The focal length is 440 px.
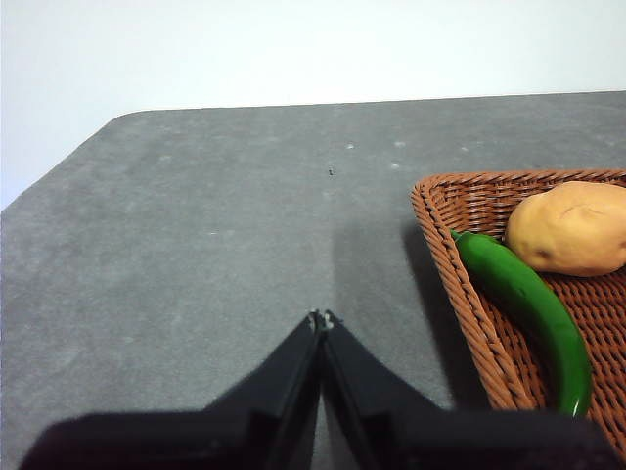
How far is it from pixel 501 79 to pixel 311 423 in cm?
76.5

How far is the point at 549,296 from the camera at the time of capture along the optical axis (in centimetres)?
25.9

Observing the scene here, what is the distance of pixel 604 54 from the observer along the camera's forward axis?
73.1 centimetres

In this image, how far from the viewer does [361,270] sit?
1.165 ft

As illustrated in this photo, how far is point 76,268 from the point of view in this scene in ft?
1.207

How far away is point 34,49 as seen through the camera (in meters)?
0.686

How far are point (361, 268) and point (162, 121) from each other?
483 mm

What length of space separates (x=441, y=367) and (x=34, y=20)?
0.755 m

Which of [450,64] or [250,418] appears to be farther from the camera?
[450,64]

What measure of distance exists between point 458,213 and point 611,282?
11.4 centimetres

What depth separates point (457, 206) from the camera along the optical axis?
0.352 metres

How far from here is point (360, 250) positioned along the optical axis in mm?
380

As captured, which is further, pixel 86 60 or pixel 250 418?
pixel 86 60

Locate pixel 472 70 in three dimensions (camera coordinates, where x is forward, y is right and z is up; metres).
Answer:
(0.735, 0.251, 0.273)

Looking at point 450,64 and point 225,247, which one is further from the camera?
point 450,64

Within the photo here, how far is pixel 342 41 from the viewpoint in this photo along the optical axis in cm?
70.1

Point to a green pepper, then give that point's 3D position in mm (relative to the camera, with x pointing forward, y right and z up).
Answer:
(528, 314), at (261, 122, -46)

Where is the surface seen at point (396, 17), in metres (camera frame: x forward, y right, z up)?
(0.685, 0.117, 0.336)
